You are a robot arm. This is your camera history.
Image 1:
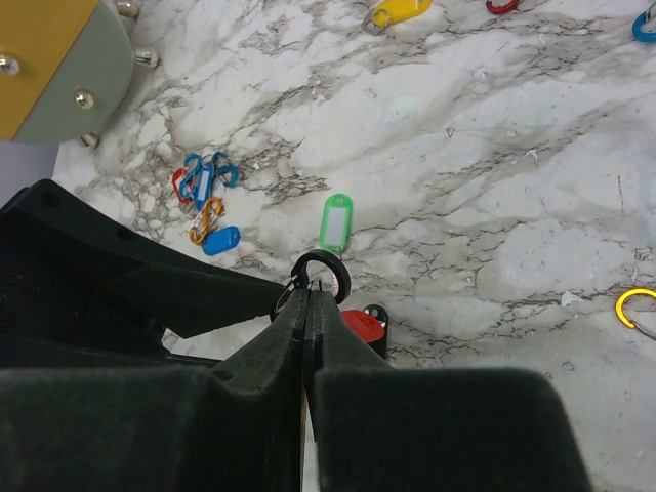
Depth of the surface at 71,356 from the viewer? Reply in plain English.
It's roughly 13.9 cm from the lens.
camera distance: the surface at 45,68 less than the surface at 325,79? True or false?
false
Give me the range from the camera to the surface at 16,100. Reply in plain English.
Approximately 45.8 cm.
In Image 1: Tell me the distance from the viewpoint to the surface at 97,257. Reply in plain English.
17.0 cm or so.
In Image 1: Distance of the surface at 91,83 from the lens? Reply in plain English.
It's roughly 48.3 cm from the lens.
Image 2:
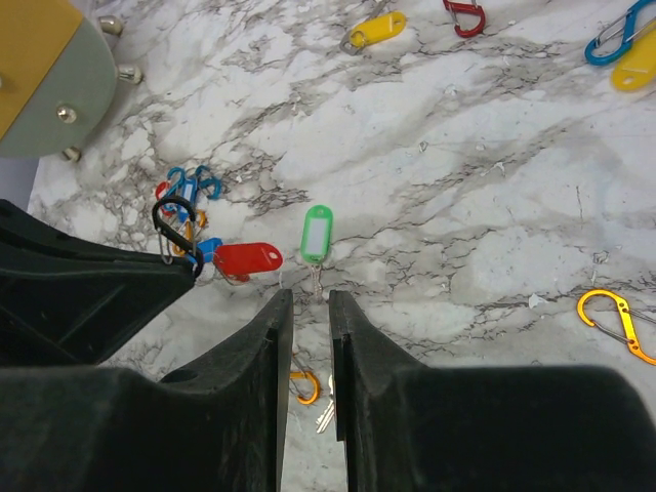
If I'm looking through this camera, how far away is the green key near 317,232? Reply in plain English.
About 32.7 cm.
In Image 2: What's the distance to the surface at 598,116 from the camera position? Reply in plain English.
Its depth is about 24.3 cm.
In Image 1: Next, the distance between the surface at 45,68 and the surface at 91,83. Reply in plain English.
Just about 4.8 cm.
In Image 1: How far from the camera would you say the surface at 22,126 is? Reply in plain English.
I'd estimate 48.5 cm.
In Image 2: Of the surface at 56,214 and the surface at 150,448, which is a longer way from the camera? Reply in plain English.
I think the surface at 56,214.
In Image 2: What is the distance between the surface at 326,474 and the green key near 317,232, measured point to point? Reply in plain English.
Close to 18.0 cm.
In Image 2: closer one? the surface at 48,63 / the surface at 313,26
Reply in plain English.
The surface at 313,26 is in front.
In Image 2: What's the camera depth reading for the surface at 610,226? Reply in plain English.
Looks like 22.9 cm.
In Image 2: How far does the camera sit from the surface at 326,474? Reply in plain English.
Roughly 28.9 cm from the viewpoint.
